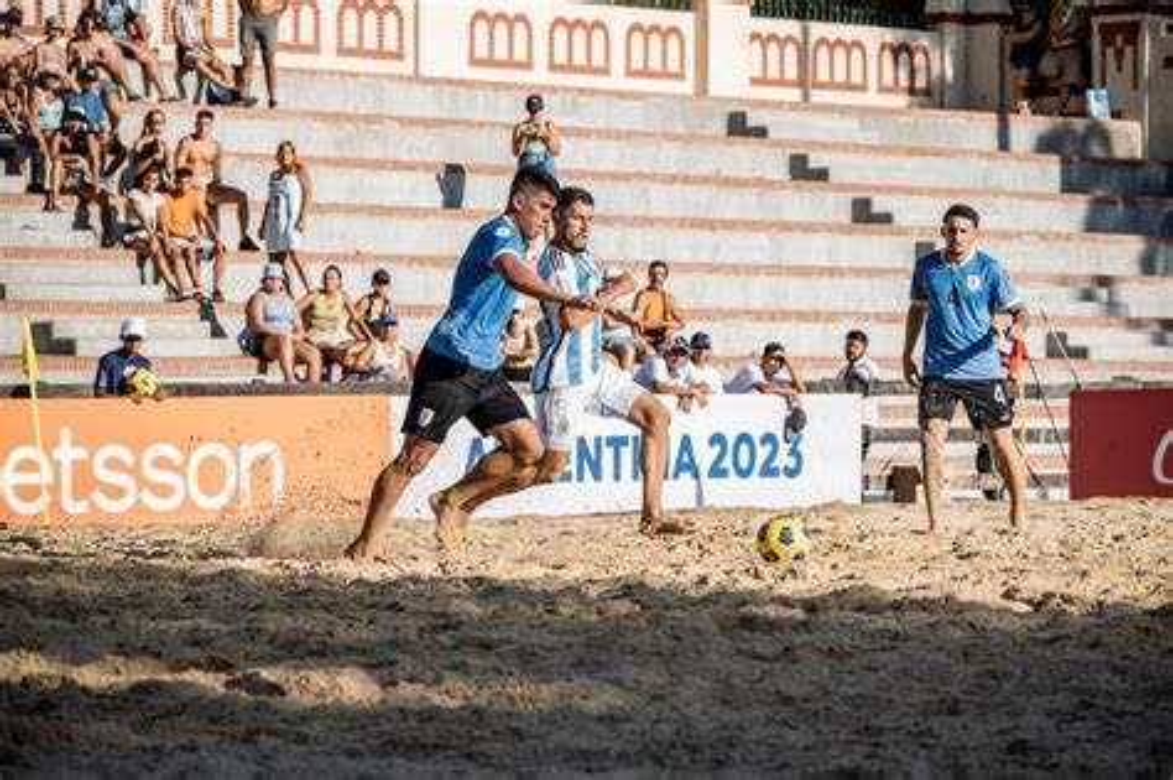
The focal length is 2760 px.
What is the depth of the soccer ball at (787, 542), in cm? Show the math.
Edges: (755, 539), (811, 539)
Physical span ≈ 28.8 cm
Span in pixels = 811 − 755 = 56 px
Distance = focal length × physical span / span in pixels = 2760 × 28.8 / 56 = 1419.4 cm
